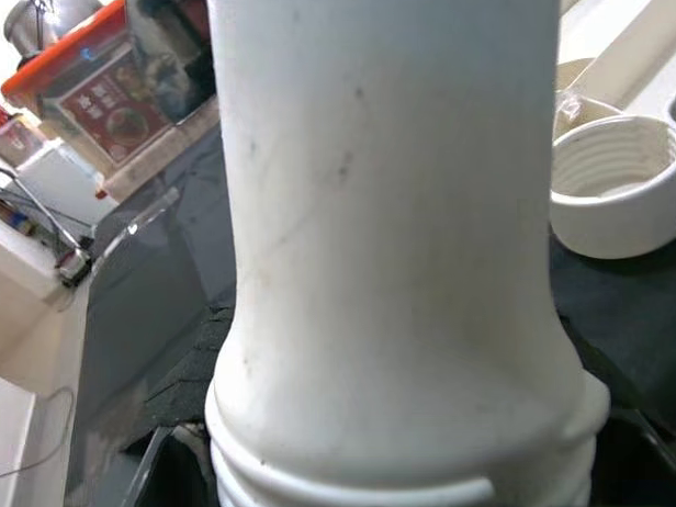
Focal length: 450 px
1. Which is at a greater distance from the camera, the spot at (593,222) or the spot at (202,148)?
the spot at (202,148)
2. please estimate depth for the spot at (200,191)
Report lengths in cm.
59.4 cm
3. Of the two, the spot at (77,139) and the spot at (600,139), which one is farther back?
the spot at (77,139)
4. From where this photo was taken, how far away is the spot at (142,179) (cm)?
112.3 cm
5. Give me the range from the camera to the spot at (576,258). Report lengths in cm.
20.5 cm
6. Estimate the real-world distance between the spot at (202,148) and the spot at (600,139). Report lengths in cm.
66.0 cm
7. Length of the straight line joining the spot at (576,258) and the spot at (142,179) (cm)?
111.2 cm
